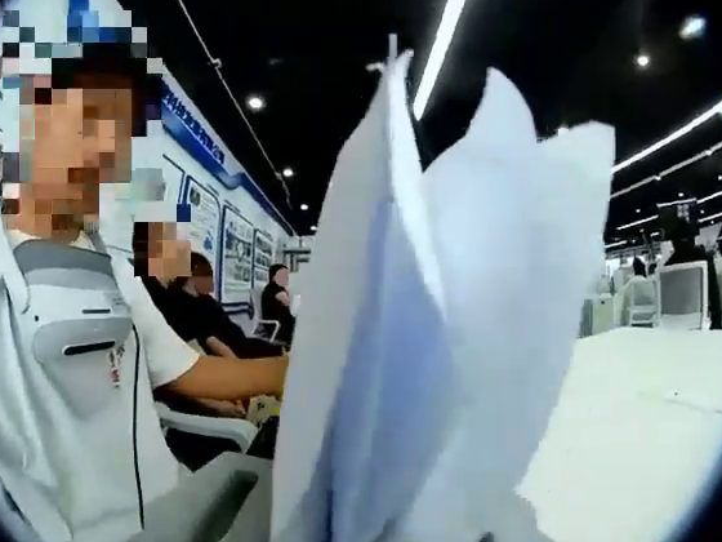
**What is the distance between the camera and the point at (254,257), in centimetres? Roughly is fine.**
353 cm

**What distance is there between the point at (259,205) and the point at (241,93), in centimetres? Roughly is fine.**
189 cm

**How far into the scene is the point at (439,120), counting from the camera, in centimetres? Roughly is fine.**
271 cm

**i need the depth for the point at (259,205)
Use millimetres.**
3845 mm

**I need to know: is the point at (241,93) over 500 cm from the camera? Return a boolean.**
False

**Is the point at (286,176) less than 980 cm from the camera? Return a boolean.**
True

